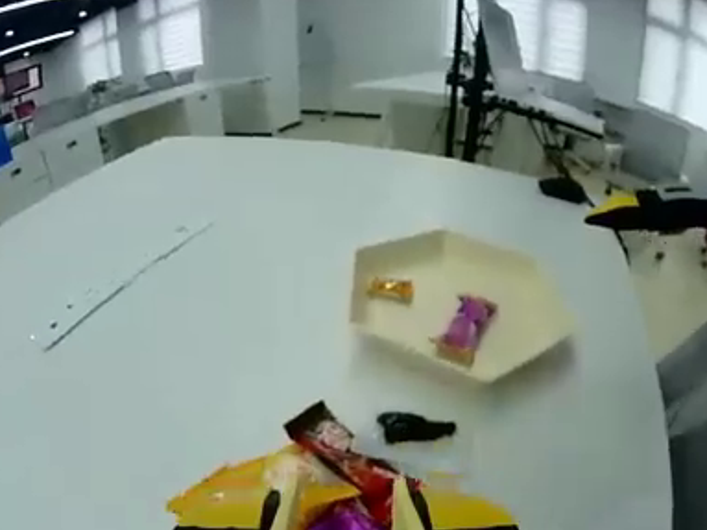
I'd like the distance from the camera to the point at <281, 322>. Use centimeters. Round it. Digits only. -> 35
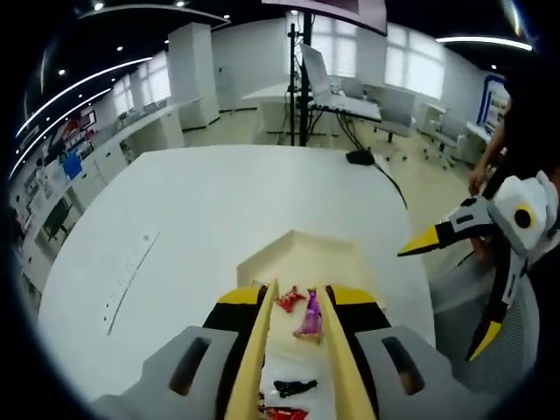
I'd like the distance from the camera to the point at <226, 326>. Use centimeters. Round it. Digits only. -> 6
